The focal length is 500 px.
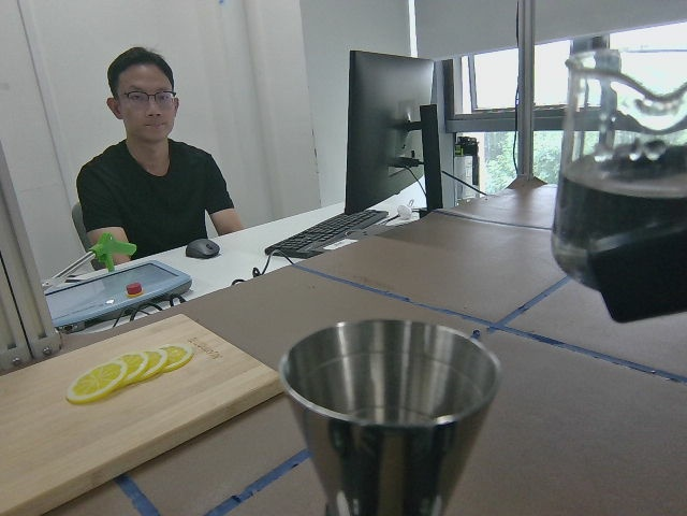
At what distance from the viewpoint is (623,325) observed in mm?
548

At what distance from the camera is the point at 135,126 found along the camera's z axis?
1448mm

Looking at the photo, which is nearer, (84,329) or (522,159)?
(84,329)

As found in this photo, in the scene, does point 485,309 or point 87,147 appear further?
point 87,147

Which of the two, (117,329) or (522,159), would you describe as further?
(522,159)

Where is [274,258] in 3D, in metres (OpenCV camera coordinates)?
(-0.176, -0.006, 1.261)

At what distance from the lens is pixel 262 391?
1.536 ft

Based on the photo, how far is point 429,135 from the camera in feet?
3.82

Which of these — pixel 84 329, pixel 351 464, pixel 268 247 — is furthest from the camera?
pixel 268 247

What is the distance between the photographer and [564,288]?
660 mm

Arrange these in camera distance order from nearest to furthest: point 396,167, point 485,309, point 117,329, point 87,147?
point 485,309, point 117,329, point 396,167, point 87,147

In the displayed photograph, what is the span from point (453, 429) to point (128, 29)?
2.77m

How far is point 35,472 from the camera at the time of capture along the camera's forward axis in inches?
14.88

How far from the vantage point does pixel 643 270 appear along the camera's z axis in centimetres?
11.3

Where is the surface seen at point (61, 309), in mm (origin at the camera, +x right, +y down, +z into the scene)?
(-550, 94, 971)

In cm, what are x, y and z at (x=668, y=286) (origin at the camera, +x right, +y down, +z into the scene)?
(7.3, 0.6, 11.3)

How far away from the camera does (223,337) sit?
61.7cm

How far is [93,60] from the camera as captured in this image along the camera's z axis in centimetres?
231.0

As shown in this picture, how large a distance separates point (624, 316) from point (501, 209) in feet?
3.36

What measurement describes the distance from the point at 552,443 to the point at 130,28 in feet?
8.69

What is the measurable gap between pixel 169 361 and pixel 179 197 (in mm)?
1161

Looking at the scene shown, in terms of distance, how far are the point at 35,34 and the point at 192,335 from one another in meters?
2.20

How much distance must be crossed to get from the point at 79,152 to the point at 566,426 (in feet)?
8.14
